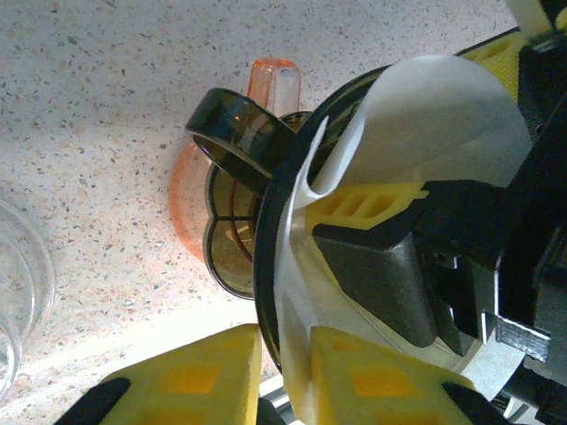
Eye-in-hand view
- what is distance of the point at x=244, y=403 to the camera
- Somewhere near 6.1 cm.
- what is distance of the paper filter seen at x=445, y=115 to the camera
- Somewhere near 10.4 cm.
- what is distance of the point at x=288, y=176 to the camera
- Somewhere near 8.4 cm.
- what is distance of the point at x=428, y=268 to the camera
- Somewhere near 9.4 cm.
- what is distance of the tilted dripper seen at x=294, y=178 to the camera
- Somewhere near 8.4 cm.
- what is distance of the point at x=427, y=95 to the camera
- Somewhere near 9.6 cm.
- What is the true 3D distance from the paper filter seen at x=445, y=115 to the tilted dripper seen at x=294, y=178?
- roughly 5.3 cm
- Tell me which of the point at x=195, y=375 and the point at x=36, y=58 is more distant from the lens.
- The point at x=36, y=58 is more distant.
